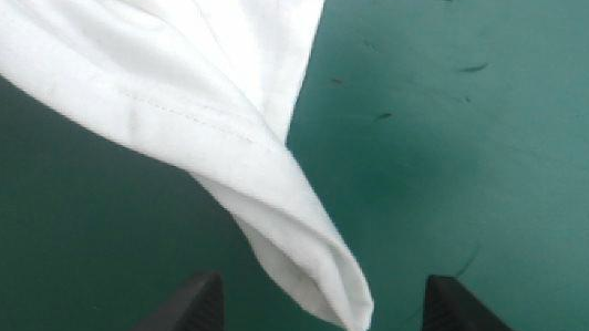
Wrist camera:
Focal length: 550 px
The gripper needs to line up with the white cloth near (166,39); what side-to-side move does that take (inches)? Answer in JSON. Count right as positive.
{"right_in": -1.8}
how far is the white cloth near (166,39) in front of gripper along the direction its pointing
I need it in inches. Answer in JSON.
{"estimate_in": 2.4}
